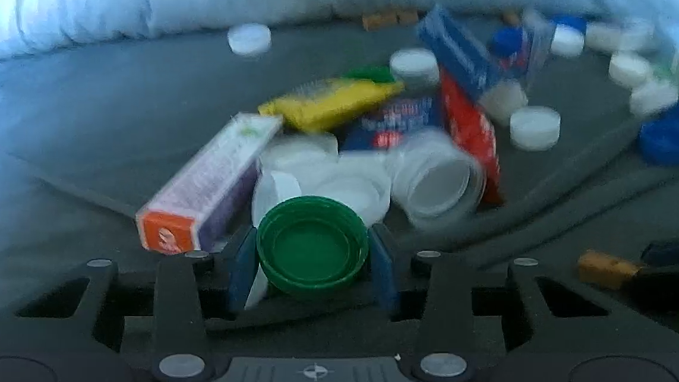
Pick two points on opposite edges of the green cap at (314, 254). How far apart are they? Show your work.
Real size ~ 3.4 cm
Edge pixels: (301, 196), (324, 294)
Apparent size = sqrt((324 - 301)**2 + (294 - 196)**2) = 101 px
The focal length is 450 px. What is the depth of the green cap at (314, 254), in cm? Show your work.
Distance from the camera = focal length * real size / apparent size = 450 * 3.4 / 101 = 15.1 cm
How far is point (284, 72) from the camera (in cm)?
36.0
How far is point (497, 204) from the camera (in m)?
0.202
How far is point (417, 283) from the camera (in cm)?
9.8
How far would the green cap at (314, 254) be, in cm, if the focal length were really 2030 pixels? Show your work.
Distance from the camera = focal length * real size / apparent size = 2030 * 3.4 / 101 = 68.3 cm
